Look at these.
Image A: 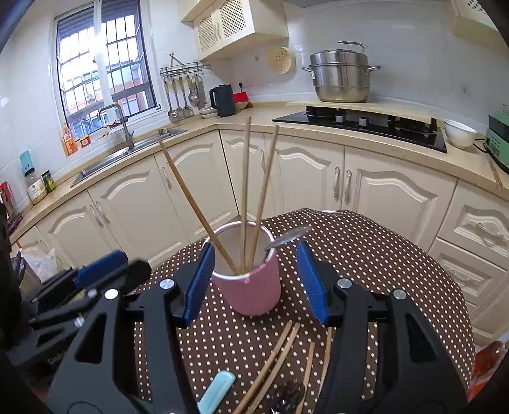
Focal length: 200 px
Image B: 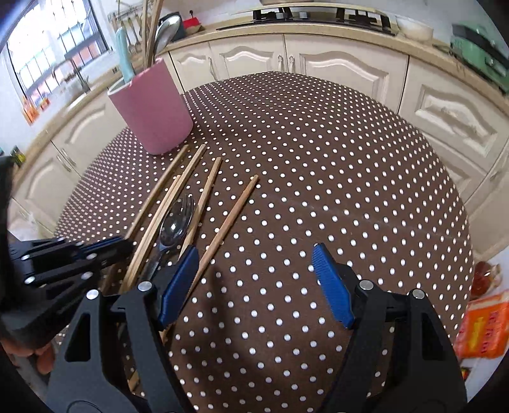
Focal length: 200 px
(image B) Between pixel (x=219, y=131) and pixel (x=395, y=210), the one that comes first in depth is pixel (x=395, y=210).
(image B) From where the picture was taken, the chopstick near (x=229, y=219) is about 154 mm away.
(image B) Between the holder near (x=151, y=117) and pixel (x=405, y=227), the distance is 276 mm.
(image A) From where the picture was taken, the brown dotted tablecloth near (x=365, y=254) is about 281 mm away.
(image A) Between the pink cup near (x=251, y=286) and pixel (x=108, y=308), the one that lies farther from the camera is the pink cup near (x=251, y=286).
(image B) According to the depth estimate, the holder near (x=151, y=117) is 191 mm from the camera.
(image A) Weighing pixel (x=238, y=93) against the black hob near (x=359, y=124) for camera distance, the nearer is the black hob near (x=359, y=124).
